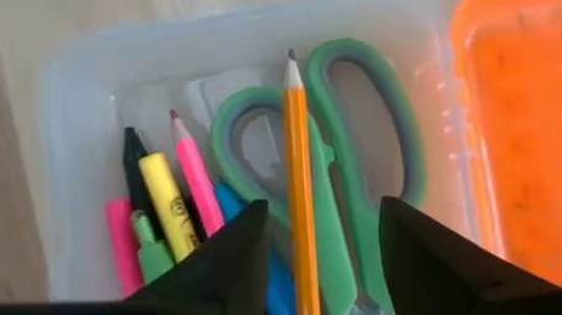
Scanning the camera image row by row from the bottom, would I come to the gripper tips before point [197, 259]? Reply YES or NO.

NO

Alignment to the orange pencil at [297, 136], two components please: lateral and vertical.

left by 0.6 cm and up by 1.0 cm

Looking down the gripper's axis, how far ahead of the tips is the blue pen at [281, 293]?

1.6 cm

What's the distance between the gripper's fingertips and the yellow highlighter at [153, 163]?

6.5 cm

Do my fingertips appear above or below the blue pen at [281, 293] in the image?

above

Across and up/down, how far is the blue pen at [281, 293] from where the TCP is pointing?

left by 1.2 cm and down by 4.1 cm

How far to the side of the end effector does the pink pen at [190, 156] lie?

left by 4.4 cm

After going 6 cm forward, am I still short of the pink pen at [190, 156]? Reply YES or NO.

NO

